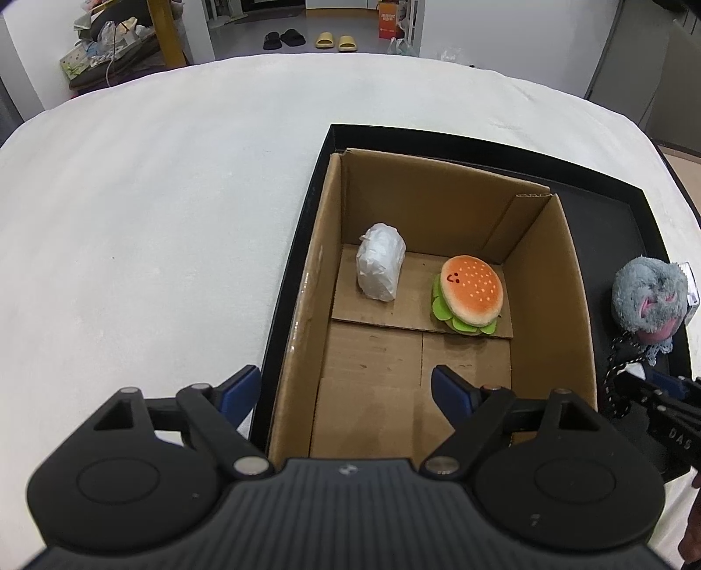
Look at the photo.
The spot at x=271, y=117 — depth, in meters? 0.384 meters
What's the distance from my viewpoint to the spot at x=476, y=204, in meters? 0.203 meters
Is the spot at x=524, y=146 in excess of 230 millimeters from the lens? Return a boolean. True
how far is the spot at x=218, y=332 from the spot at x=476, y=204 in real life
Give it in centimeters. 21.1 centimeters
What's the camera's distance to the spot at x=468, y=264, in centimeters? 21.7 centimeters
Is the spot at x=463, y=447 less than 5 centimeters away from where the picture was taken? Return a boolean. False
